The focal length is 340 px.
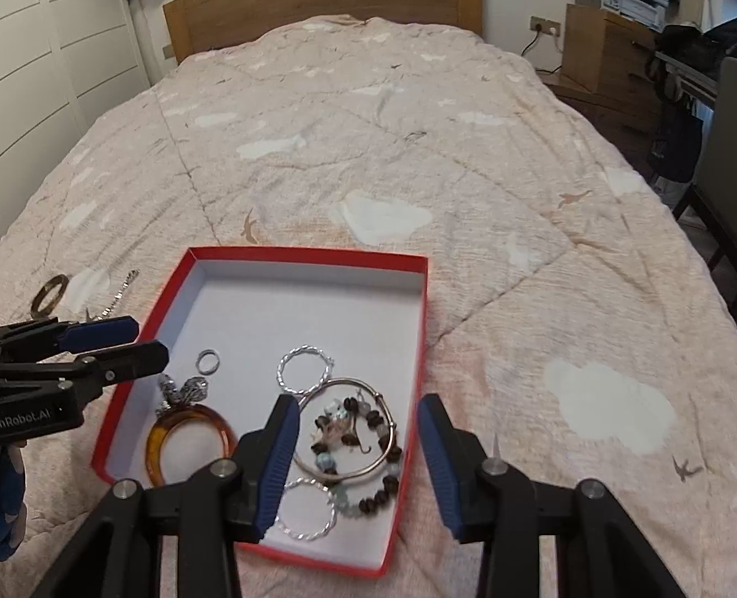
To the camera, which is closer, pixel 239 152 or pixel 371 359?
pixel 371 359

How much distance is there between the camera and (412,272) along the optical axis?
0.815ft

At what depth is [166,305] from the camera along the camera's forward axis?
24.6 centimetres

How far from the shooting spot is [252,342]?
0.818 ft

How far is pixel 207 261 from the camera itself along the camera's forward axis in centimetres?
27.7

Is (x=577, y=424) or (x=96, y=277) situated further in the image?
(x=96, y=277)

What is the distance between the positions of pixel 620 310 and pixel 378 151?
13.97 inches

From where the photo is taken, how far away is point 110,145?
0.655 meters

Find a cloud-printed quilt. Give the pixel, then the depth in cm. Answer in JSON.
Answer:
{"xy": [531, 272], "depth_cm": 27.2}

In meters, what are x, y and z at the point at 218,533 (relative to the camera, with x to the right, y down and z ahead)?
(-0.030, 0.047, 0.052)

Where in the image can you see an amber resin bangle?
(189,442)

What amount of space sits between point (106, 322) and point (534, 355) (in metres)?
0.291

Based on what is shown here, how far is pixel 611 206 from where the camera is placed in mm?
322

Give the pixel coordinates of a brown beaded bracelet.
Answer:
(363, 438)

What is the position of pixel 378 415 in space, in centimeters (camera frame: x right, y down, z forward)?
(0.7, 7.2, 20.5)

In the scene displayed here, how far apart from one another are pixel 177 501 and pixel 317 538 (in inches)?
5.34

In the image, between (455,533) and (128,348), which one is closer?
(455,533)

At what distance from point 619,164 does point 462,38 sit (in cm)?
86.3

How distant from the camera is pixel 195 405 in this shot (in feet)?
0.692

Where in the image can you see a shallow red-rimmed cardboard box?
(408,361)

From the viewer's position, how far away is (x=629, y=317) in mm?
229
